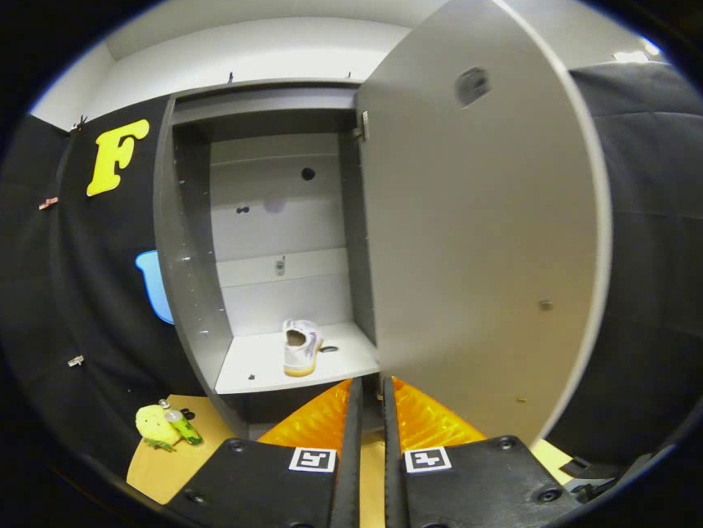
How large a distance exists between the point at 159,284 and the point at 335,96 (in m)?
0.811

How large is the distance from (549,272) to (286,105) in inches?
19.66

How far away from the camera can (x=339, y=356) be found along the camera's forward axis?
21.44 inches

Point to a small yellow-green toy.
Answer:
(164, 427)

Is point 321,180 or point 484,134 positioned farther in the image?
point 321,180

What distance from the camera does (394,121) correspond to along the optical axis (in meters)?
0.311

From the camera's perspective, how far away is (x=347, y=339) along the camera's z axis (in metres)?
0.630

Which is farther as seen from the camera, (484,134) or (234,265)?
(234,265)

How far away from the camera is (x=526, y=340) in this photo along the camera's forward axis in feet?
0.558

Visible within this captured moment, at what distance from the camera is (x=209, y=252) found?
1.930 ft

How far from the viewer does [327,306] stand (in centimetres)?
72.7

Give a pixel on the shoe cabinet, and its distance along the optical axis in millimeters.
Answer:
(194, 288), 470 millimeters

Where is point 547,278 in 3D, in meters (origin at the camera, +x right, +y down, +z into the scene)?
(0.135, 0.011, 0.150)

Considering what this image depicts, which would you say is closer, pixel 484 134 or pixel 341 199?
pixel 484 134

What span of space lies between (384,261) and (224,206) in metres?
0.468

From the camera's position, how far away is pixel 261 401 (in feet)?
2.051

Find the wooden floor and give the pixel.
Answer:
[162,468]

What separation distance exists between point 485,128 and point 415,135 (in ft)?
0.373

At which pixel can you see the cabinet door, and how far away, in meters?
[480,231], 0.210 meters

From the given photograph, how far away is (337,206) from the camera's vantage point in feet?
2.306

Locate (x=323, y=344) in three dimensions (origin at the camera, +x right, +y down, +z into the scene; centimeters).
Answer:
(-6.9, 21.9, 61.2)
